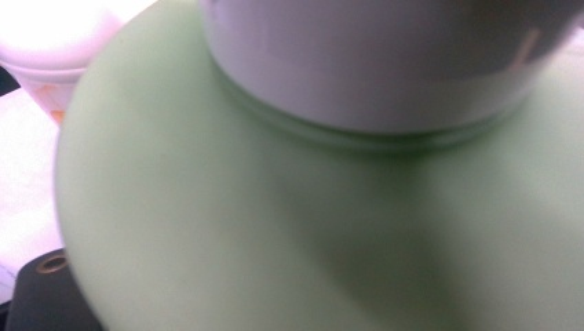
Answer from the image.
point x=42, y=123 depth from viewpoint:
29 cm.
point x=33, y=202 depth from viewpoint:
24 cm.
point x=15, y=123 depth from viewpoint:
29 cm.
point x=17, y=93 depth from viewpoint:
32 cm.
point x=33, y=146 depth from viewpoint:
27 cm.
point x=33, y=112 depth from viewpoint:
30 cm.
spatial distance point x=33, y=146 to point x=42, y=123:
3 cm.
